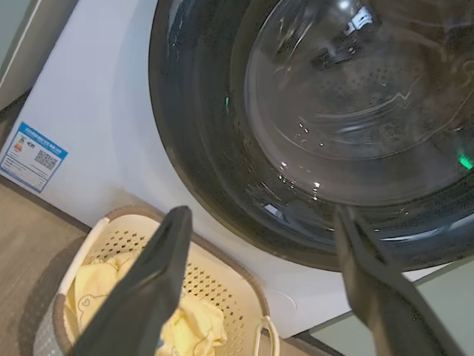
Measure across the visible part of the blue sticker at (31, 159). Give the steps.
True size ≈ 6.9 cm
Edges: (9, 144), (52, 174)
Size in pixels = √((52 − 9)² + (174 − 144)²) = 52 px
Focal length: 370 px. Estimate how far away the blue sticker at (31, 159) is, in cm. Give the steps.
Distance from the camera = focal length × true size / size in pixels = 370 × 6.9 / 52 = 49.1 cm
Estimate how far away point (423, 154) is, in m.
0.45
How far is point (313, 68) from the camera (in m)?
0.41
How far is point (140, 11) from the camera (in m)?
0.37
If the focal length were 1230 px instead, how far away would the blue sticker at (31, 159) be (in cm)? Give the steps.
Distance from the camera = focal length × true size / size in pixels = 1230 × 6.9 / 52 = 163.2 cm
